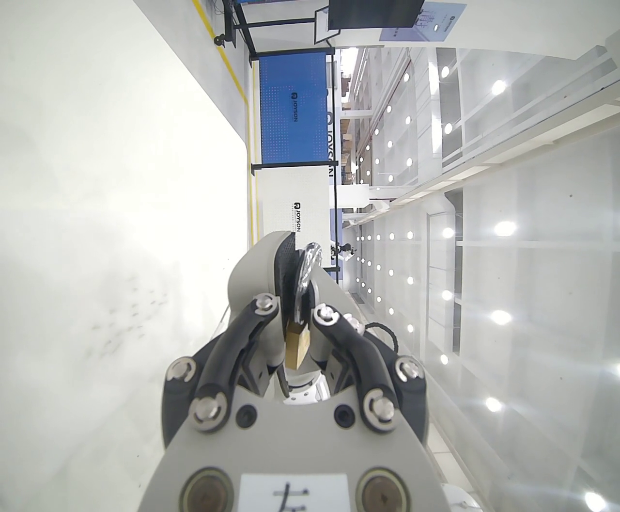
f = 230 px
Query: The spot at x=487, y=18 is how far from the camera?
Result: Around 217.3 cm
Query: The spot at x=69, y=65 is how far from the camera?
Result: Around 16.5 cm
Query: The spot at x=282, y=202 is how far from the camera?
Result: Around 318.8 cm
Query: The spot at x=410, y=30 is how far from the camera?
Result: Around 251.8 cm
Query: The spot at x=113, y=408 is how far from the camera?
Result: Around 22.0 cm
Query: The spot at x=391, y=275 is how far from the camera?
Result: Around 630.7 cm
